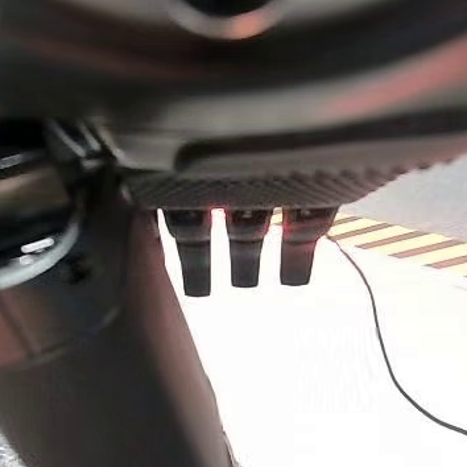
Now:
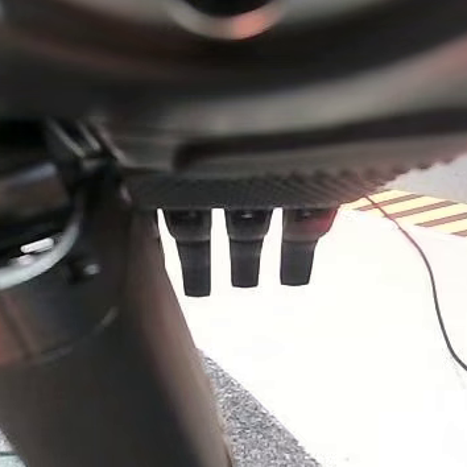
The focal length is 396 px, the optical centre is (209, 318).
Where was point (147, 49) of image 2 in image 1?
on the gripper
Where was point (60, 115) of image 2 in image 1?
on the gripper
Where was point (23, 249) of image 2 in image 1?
on the gripper
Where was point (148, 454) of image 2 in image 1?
on the gripper
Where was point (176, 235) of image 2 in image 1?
on the gripper
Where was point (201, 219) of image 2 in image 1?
on the gripper
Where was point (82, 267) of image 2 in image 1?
on the gripper
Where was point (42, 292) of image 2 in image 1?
on the gripper
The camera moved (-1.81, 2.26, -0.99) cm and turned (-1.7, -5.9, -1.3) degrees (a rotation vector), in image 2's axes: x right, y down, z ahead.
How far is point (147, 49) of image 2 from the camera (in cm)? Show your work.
In image 1: it moves with the camera, so can't triangulate
Depth by eye ~ 4.5 cm
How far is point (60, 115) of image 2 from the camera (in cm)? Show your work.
In image 1: it moves with the camera, so can't triangulate
Depth by eye ~ 4.9 cm
